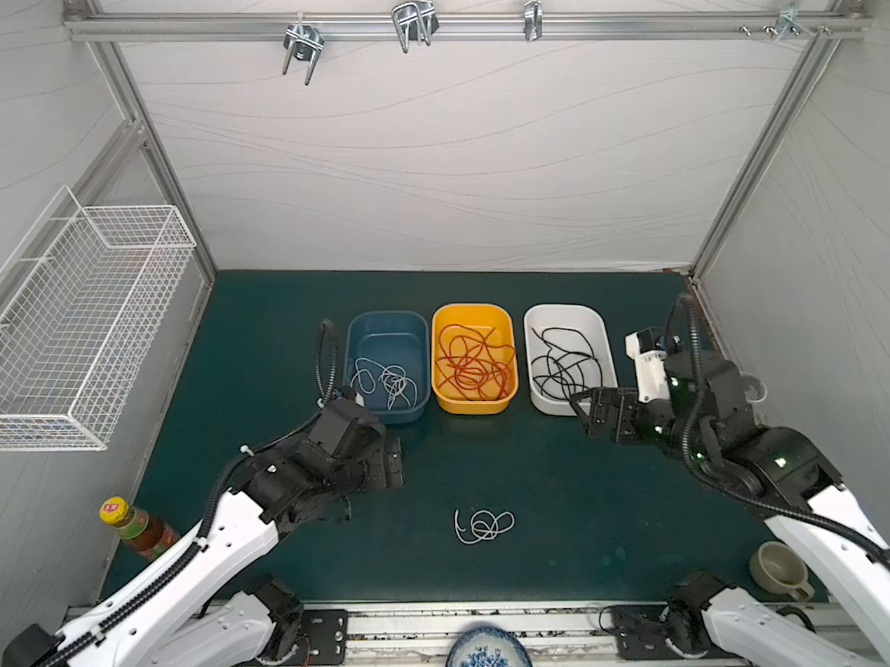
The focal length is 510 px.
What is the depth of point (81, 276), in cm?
76.9
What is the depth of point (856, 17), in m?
0.792
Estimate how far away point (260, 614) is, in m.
0.628
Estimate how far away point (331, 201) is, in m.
1.098
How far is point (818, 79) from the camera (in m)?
0.892
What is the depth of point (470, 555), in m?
0.831
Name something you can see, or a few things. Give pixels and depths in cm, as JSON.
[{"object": "metal crossbar rail", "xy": [77, 27], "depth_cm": 78.6}, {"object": "clear measuring cup", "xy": [750, 382], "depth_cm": 82.3}, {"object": "white wire basket", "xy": [47, 358], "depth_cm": 68.6}, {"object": "yellow plastic bin", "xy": [475, 347], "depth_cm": 108.3}]
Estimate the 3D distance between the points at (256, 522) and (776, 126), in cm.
108.8
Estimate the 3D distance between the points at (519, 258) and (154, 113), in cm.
80.8
